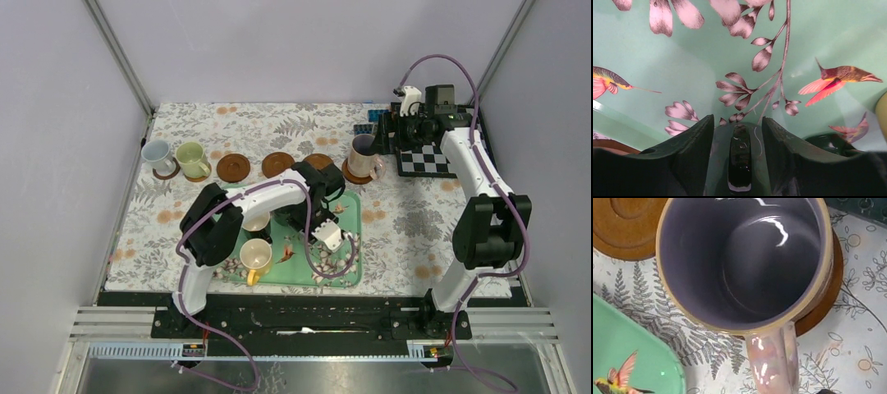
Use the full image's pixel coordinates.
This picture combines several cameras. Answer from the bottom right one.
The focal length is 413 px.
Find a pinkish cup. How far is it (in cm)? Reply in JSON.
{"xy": [745, 243], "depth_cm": 30.4}
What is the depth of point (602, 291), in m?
0.37
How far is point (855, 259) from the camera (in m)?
0.29
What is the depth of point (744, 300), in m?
0.31
